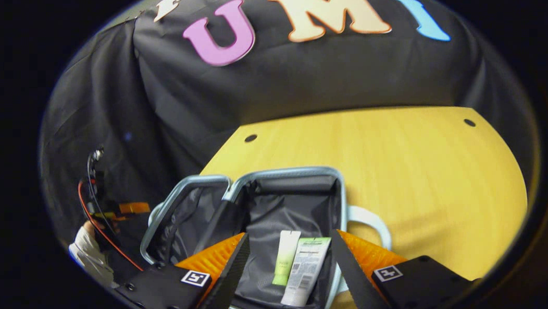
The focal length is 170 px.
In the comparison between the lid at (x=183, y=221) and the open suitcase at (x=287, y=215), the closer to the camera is the open suitcase.
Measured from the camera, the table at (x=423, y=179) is 256 mm away.
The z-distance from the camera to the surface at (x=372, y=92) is 481 mm.
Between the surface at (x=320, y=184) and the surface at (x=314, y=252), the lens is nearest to the surface at (x=314, y=252).
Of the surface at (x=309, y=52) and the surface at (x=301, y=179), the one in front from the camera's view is the surface at (x=301, y=179).
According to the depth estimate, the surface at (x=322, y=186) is 321 mm from the camera.
